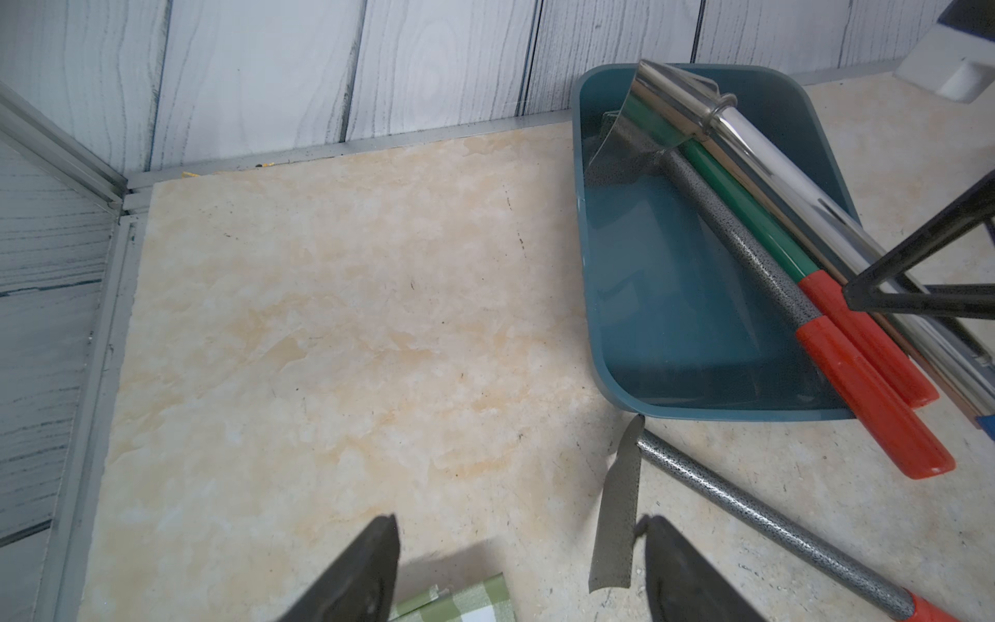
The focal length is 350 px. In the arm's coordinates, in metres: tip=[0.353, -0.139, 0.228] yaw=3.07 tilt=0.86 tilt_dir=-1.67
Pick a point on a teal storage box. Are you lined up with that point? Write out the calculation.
Teal storage box: pixel (645, 322)
Going straight down, the gripper lands at: (501, 499)
Gap right in the picture ≈ 0.141 m
Gap up in the picture ≈ 0.148 m
Picture right, in the arm's axes = (cos(yaw), sin(yaw)) = (cos(3.07), sin(3.07)) = (-0.997, 0.072)
Picture up, in the arm's axes = (-sin(yaw), cos(yaw)) = (-0.072, -0.997)
Move = gap right × picture right + gap up × picture up = 0.141 × (-0.997, 0.072) + 0.148 × (-0.072, -0.997) = (-0.151, -0.137) m
Goal = tip + move = (0.353, -0.139) + (-0.151, -0.137) = (0.202, -0.276) m
Distance to move = √((-0.151)² + (-0.137)²) = 0.204 m
Lined up (within 0.02 m)? 0.204 ≥ 0.02, so no
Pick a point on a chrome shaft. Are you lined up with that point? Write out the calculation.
Chrome shaft: pixel (775, 156)
Going straight down, the gripper lands at: (501, 499)
Gap right in the picture ≈ 0.219 m
Gap up in the picture ≈ 0.240 m
Picture right, in the arm's axes = (cos(yaw), sin(yaw)) = (cos(3.07), sin(3.07)) = (-0.997, 0.072)
Picture up, in the arm's axes = (-sin(yaw), cos(yaw)) = (-0.072, -0.997)
Move = gap right × picture right + gap up × picture up = 0.219 × (-0.997, 0.072) + 0.240 × (-0.072, -0.997) = (-0.236, -0.224) m
Goal = tip + move = (0.353, -0.139) + (-0.236, -0.224) = (0.117, -0.363) m
Distance to move = √((-0.236)² + (-0.224)²) = 0.325 m
Lined up (within 0.02 m)? 0.325 ≥ 0.02, so no
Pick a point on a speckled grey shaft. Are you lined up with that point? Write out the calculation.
Speckled grey shaft: pixel (754, 512)
Going straight down, the gripper lands at: (501, 499)
Gap right in the picture ≈ 0.195 m
Gap up in the picture ≈ -0.008 m
Picture right, in the arm's axes = (cos(yaw), sin(yaw)) = (cos(3.07), sin(3.07)) = (-0.997, 0.072)
Picture up, in the arm's axes = (-sin(yaw), cos(yaw)) = (-0.072, -0.997)
Move = gap right × picture right + gap up × picture up = 0.195 × (-0.997, 0.072) + (-0.008) × (-0.072, -0.997) = (-0.194, 0.022) m
Goal = tip + move = (0.353, -0.139) + (-0.194, 0.022) = (0.159, -0.117) m
Distance to move = √((-0.194)² + 0.022²) = 0.195 m
Lined up (within 0.02 m)? 0.195 ≥ 0.02, so no
